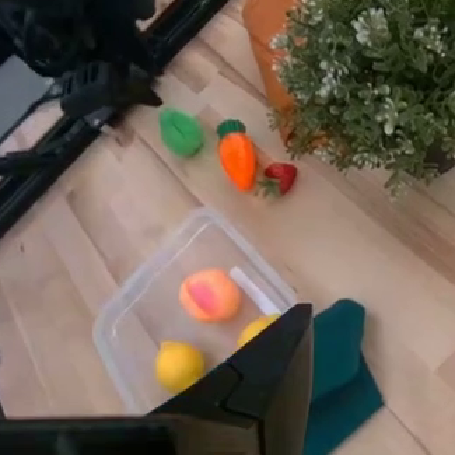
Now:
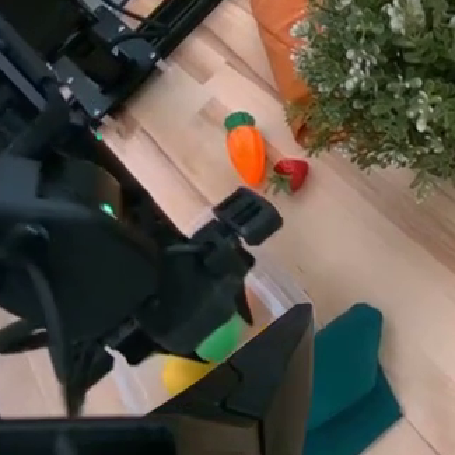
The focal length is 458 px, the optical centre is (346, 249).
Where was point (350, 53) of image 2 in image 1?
[323, 64]
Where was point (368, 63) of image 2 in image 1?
[340, 72]
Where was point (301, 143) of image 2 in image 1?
[287, 148]
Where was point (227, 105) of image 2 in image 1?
[220, 113]
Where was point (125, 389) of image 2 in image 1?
[123, 388]
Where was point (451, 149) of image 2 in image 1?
[422, 150]
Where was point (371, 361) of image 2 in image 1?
[354, 352]
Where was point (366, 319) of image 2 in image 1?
[349, 314]
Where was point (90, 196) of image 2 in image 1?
moved
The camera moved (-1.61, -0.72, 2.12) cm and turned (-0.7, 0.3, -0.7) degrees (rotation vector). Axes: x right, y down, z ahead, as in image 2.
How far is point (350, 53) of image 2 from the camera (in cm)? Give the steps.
Match in image 1: (323, 64)
Lens distortion: small
Without the rotation = (323, 64) rotated by (0.7, -0.3, 0.7) degrees = (323, 57)
Shift in x = 323 - 350 = -27 px
Pixels from centre = 323 - 346 = -23 px
Depth = (focal length × move right - pixels from centre × move ahead) / shift = (458 × (-1.61) - (-23) × 2.12) / (-27) = (-737.38 - (-48.76)) / (-27) = -688.62 / (-27) = 25.5 cm
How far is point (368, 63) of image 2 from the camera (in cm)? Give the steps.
Match in image 1: (340, 72)
Lens distortion: small
Without the rotation = (340, 72) rotated by (0.7, -0.3, 0.7) degrees = (340, 65)
Shift in x = 340 - 368 = -28 px
Pixels from centre = 340 - 346 = -6 px
Depth = (focal length × move right - pixels from centre × move ahead) / shift = (458 × (-1.61) - (-6) × 2.12) / (-28) = (-737.38 - (-12.72)) / (-28) = -724.66 / (-28) = 25.9 cm
